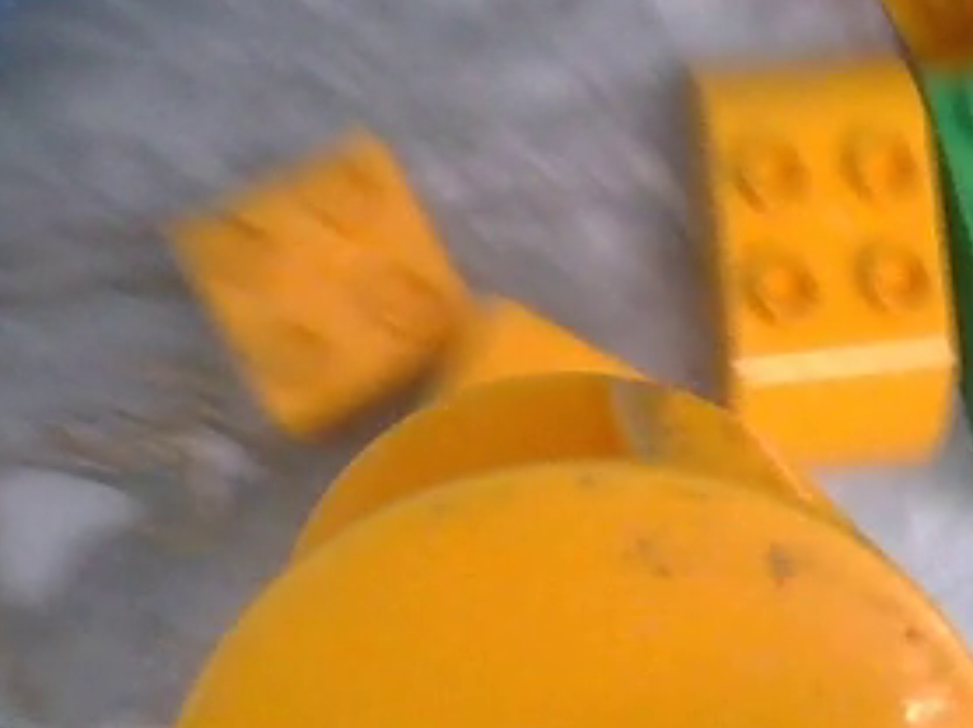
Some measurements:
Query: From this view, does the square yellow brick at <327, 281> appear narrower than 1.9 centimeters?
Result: No.
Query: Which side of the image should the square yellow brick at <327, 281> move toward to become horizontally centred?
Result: Right.
